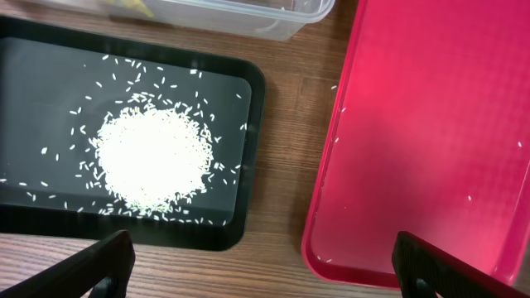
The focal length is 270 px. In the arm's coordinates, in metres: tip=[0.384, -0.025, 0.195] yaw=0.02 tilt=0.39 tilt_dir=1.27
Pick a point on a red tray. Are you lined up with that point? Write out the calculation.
Red tray: at (424, 170)
Going straight down, the gripper lands at: (240, 164)
Error right in the picture ≈ 0.225 m
Error up in the picture ≈ -0.009 m
Picture right, in the arm's axes = (cos(yaw), sin(yaw)) = (cos(0.02), sin(0.02)) = (1.000, 0.020)
Picture up, in the arm's axes = (-sin(yaw), cos(yaw)) = (-0.020, 1.000)
Move = error right * picture right + error up * picture up = 0.225 * (1.000, 0.020) + (-0.009) * (-0.020, 1.000) = (0.225, -0.004) m
New position = tip + move = (0.384, -0.025) + (0.225, -0.004) = (0.609, -0.029) m
Length of the move = sqrt(0.225^2 + (-0.004)^2) = 0.225 m
Lined up (within 0.02 m)? 0.225 >= 0.02, so no
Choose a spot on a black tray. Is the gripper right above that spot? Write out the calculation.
Black tray: at (39, 96)
Going straight down, the gripper lands at: (240, 164)
Error right in the picture ≈ -0.198 m
Error up in the picture ≈ 0.068 m
Picture right, in the arm's axes = (cos(yaw), sin(yaw)) = (cos(0.02), sin(0.02)) = (1.000, 0.020)
Picture up, in the arm's axes = (-sin(yaw), cos(yaw)) = (-0.020, 1.000)
Move = error right * picture right + error up * picture up = -0.198 * (1.000, 0.020) + 0.068 * (-0.020, 1.000) = (-0.199, 0.064) m
New position = tip + move = (0.384, -0.025) + (-0.199, 0.064) = (0.185, 0.039) m
Length of the move = sqrt((-0.199)^2 + 0.064^2) = 0.209 m
Lined up (within 0.02 m)? 0.209 >= 0.02, so no
